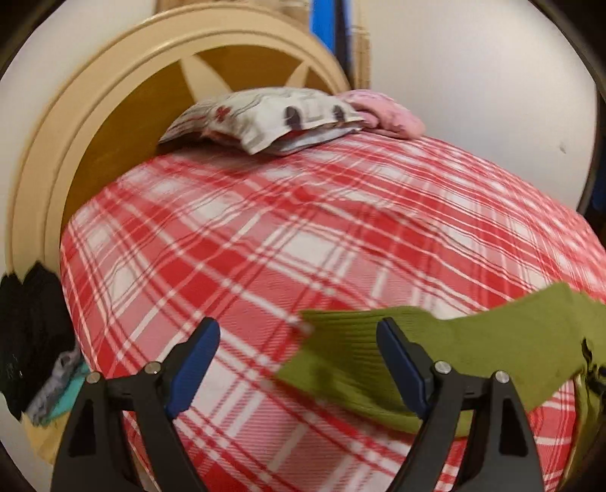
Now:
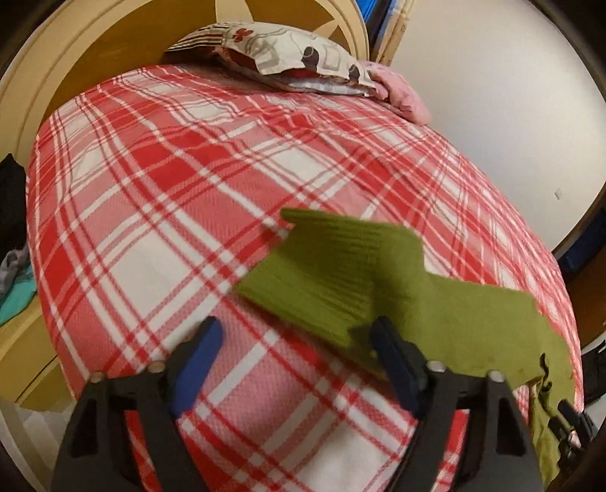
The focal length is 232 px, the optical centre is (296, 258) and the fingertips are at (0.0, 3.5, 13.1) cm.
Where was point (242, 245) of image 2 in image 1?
[274, 347]
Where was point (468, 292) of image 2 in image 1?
[489, 321]
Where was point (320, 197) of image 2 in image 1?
[333, 281]
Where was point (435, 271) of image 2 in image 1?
[454, 315]
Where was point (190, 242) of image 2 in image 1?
[231, 352]
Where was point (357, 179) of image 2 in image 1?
[366, 244]
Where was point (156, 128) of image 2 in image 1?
[173, 241]
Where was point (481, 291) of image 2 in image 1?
[506, 312]
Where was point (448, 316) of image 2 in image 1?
[470, 356]
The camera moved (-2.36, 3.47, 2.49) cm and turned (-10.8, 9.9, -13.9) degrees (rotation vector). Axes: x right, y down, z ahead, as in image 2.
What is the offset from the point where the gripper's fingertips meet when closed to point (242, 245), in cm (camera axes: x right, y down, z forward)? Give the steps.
In image 1: (274, 347)
Lens distortion: too large to triangulate
Estimated depth ≈ 14.4 cm
Right of the camera = (x − centre x) × depth ÷ focal length = (242 − 296) × 14.4 ÷ 232 = -3.4 cm
Down from the camera = (y − centre y) × depth ÷ focal length = (245 − 258) × 14.4 ÷ 232 = -0.8 cm
From the fingertips = (right, down, depth) − fingertips = (-3.4, -0.8, 14.4) − (0.0, 3.5, 13.1) = (-3.4, -4.3, 1.3) cm
Between the fingers? no
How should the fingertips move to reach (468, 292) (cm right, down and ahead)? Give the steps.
In image 1: (489, 321)
Lens distortion: too large to triangulate
Estimated depth ≈ 17.6 cm
Right of the camera ≈ 16.5 cm
Down from the camera ≈ 3.3 cm
From the fingertips = (right, down, depth) − fingertips = (16.5, 3.3, 17.6) − (0.0, 3.5, 13.1) = (16.5, -0.2, 4.5) cm
Between the fingers? no
